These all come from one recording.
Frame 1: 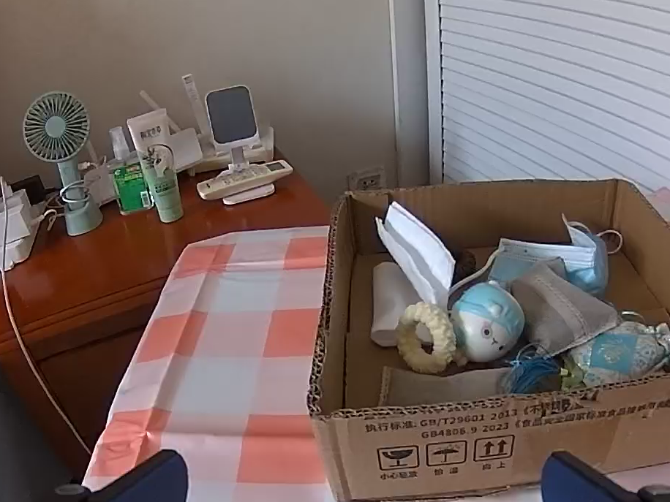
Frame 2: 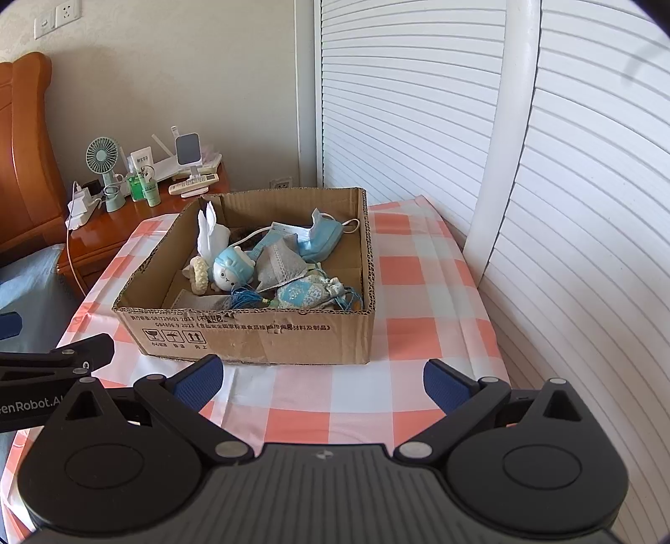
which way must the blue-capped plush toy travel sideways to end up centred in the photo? right
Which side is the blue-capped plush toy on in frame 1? right
